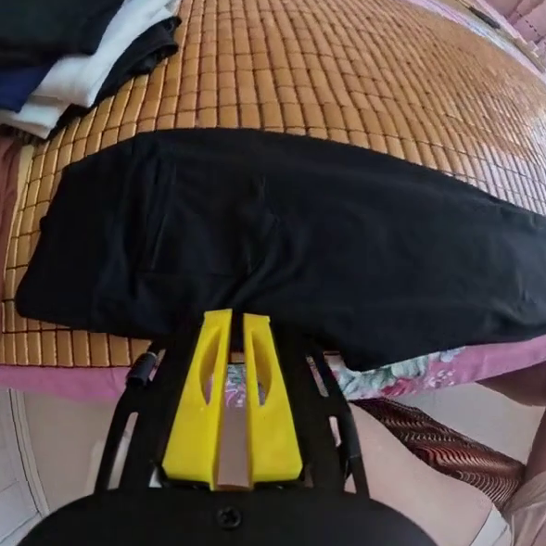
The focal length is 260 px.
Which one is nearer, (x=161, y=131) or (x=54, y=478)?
(x=161, y=131)

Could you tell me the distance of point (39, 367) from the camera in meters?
0.232

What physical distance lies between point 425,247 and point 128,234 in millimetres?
329

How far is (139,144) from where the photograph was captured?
26.9cm

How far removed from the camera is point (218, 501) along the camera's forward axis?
4.1 cm

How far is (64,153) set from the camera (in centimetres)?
29.1

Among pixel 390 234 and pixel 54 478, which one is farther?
pixel 54 478

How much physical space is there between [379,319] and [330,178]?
15.9cm

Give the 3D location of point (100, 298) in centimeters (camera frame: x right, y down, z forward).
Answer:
(-17.4, 2.1, 22.8)

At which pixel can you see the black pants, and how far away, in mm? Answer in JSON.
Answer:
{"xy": [310, 229], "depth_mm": 265}

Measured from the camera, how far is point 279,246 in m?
0.256

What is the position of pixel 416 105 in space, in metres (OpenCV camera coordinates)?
(0.247, -0.288, 0.365)

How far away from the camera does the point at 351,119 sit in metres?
0.330

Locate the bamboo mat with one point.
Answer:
(347,62)

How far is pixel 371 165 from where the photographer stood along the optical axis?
29.7cm

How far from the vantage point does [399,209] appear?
0.284m

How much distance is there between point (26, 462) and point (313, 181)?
5.098ft

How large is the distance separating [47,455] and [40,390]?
1028 mm

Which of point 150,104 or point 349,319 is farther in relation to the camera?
point 150,104
